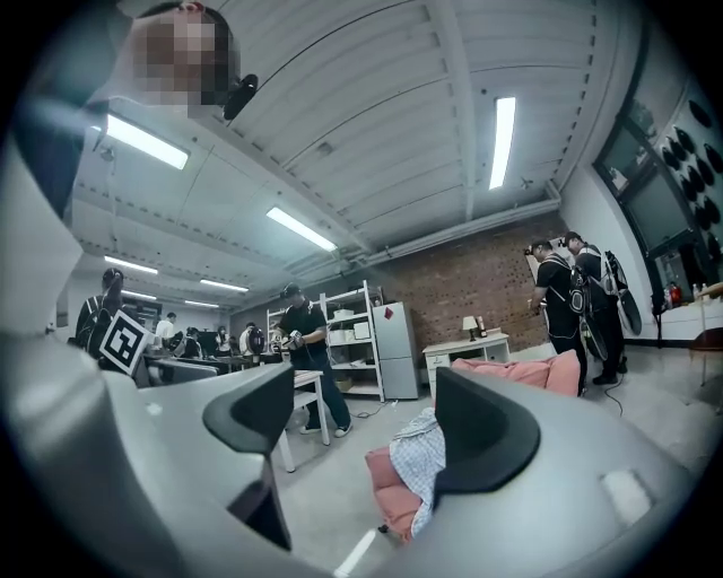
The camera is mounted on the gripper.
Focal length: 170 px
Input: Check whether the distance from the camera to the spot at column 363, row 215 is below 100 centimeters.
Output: no
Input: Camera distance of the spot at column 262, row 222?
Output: around 233 centimeters
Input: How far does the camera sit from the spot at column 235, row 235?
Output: around 244 centimeters
